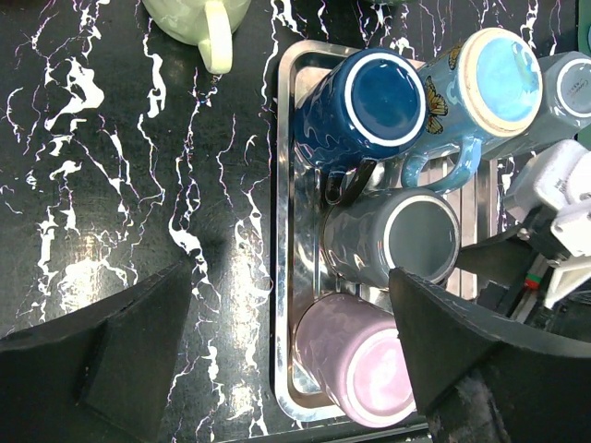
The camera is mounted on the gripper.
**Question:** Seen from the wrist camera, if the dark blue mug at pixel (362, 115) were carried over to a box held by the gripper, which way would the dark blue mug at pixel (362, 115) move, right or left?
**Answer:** Left.

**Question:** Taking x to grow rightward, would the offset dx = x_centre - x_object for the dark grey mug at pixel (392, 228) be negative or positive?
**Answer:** Negative.

